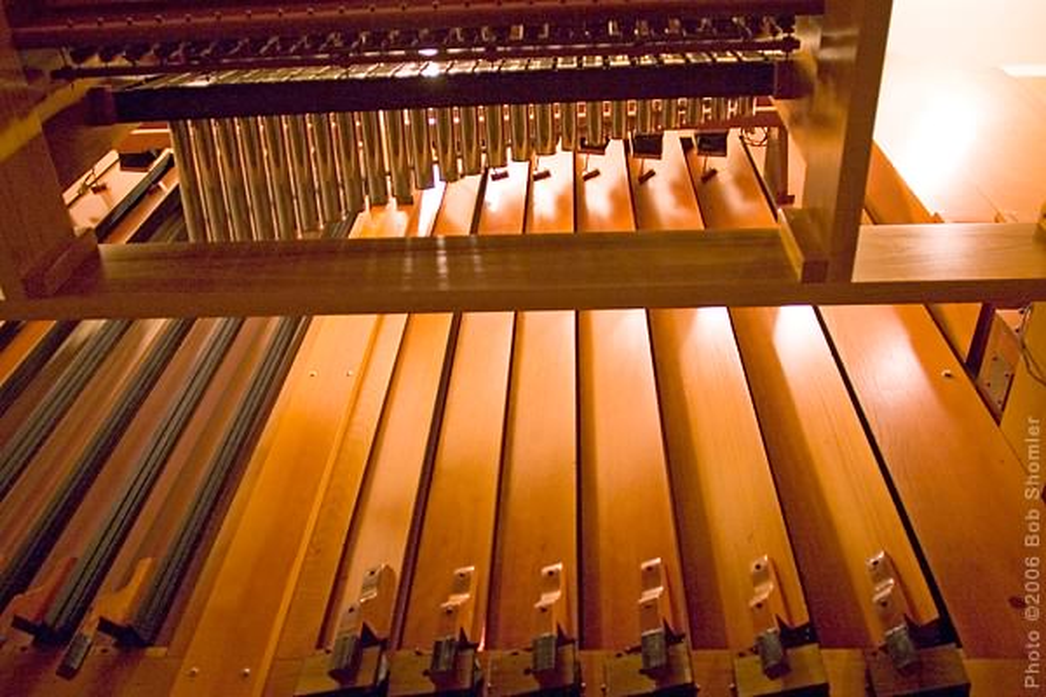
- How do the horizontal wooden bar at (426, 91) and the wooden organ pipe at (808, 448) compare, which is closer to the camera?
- The nearer one is the horizontal wooden bar.
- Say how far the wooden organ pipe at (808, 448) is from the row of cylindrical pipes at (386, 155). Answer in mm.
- Looks like 1465 millimeters.
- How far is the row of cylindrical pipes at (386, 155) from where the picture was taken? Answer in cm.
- Close to 349.1 centimeters.
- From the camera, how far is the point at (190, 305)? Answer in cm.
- Roughly 312.6 centimeters from the viewpoint.
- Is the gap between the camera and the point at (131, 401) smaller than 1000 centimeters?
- yes
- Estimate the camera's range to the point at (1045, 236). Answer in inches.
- About 124.3 inches.
